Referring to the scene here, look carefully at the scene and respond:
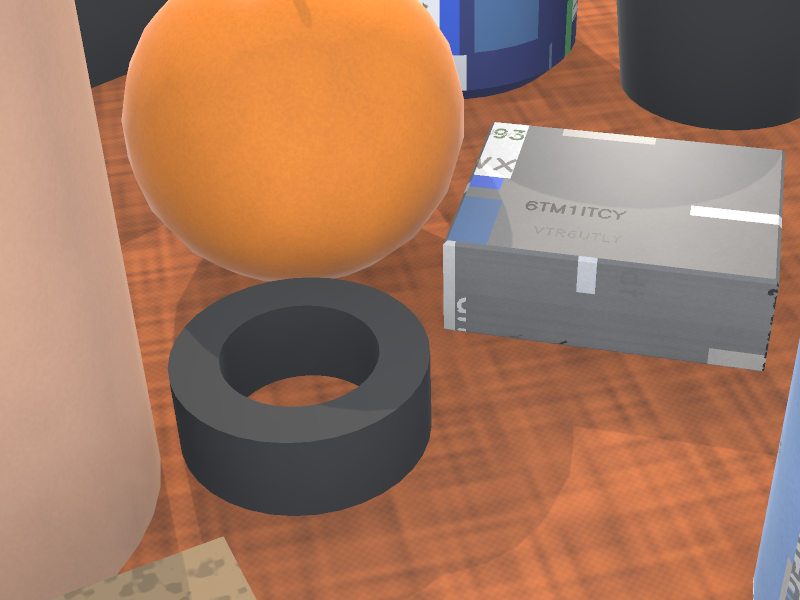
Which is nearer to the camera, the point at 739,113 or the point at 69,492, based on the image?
the point at 69,492

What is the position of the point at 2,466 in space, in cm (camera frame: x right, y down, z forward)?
(-6.3, 2.6, 21.0)

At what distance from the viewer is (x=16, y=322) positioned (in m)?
0.200

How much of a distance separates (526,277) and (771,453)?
0.062 metres

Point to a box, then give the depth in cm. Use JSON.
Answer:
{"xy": [619, 244], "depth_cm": 28.2}

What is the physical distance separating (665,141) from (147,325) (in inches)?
5.10

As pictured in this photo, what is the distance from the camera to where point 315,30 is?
0.272 metres

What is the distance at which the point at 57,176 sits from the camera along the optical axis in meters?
0.200

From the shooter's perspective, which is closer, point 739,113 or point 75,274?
point 75,274

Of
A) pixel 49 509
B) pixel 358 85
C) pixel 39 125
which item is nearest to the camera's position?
pixel 39 125

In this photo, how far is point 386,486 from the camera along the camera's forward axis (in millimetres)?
258

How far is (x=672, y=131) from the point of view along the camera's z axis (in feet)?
1.209

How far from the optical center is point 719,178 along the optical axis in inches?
11.88

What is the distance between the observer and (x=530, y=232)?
11.28 inches

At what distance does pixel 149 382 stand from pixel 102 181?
0.255 ft

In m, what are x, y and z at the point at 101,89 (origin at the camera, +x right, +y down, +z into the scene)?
(-0.090, -0.063, 0.399)

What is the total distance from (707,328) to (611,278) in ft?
0.076

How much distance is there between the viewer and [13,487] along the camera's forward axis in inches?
8.39
